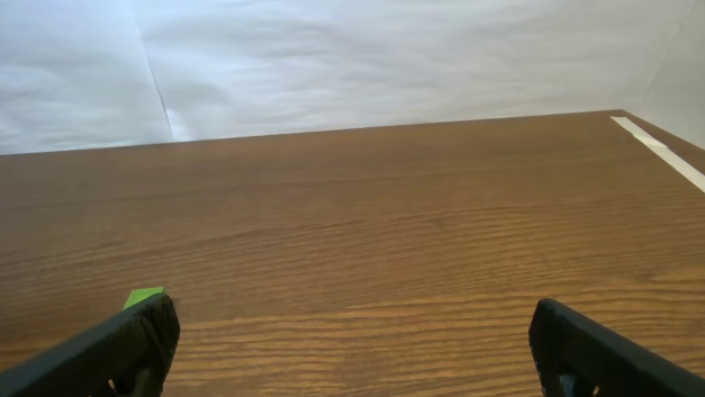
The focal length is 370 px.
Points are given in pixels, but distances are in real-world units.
Between pixel 355,225 and pixel 568,165, how far is it? 12.4 inches
Is pixel 445,188 in front of pixel 251,310, as seen from the camera? Answer yes or no. No
Pixel 469,332 — depth? 11.4 inches
For this image, determine the depth of pixel 568,165. 19.6 inches
please estimate depth for pixel 598,280 13.0 inches
Pixel 51,161: more than 10 inches from the lens or not? Answer yes or no. Yes
How far away does pixel 355,225 sit from the point where this was shot? 16.1 inches
From pixel 445,188, how far is pixel 251,310? 10.9 inches
